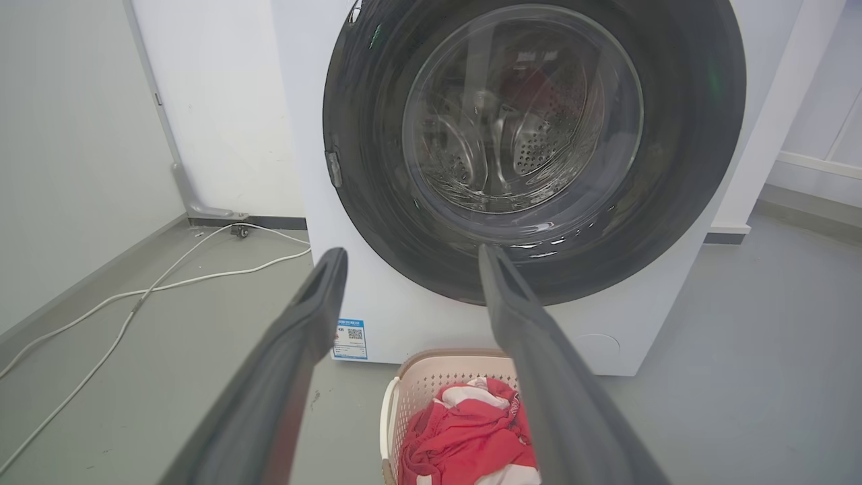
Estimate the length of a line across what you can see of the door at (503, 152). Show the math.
Physical size ≈ 48.7 cm
Opposite edges: (324, 152), (732, 152)
Size in the image = 732 - 324 = 408 px
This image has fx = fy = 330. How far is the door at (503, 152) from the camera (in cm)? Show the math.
Depth = focal length × physical size / size in the image = 330 × 48.7 / 408 = 39.4 cm
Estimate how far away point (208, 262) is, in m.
1.03
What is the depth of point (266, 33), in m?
0.89
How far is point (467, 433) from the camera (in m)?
0.47
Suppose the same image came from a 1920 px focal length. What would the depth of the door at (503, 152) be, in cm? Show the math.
Depth = focal length × physical size / size in the image = 1920 × 48.7 / 408 = 229.2 cm
